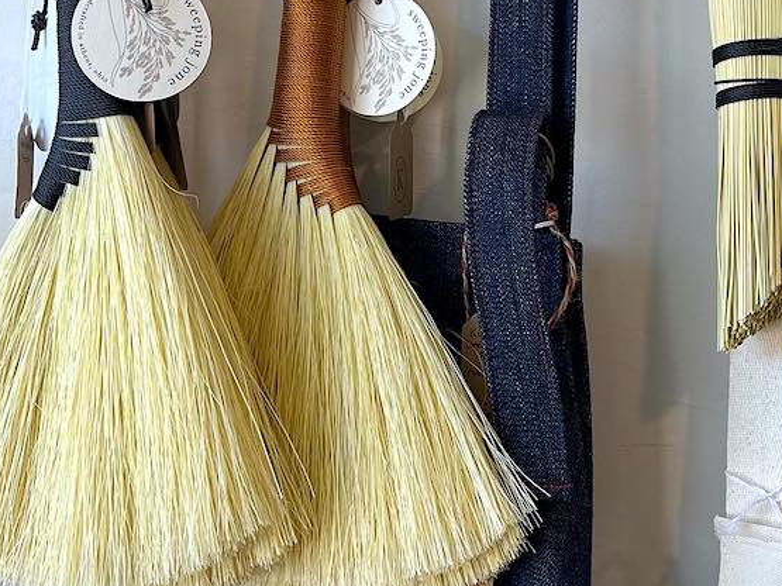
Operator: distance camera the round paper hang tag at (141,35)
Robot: 0.629m
